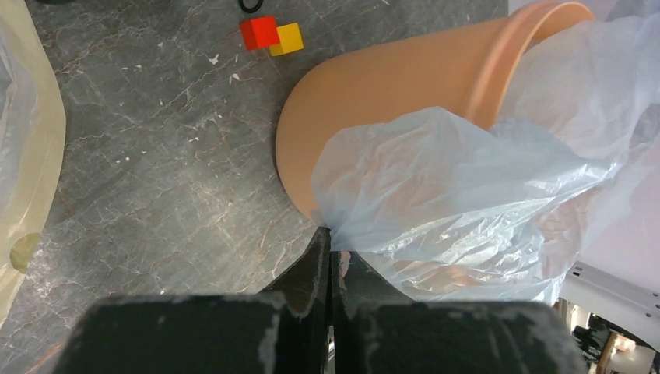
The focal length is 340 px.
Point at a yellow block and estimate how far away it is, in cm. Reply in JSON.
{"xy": [289, 44], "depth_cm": 33.5}
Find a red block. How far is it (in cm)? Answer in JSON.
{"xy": [260, 37], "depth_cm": 31.5}
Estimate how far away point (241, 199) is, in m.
0.36
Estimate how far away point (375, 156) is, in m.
0.14
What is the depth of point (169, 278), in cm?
32.6
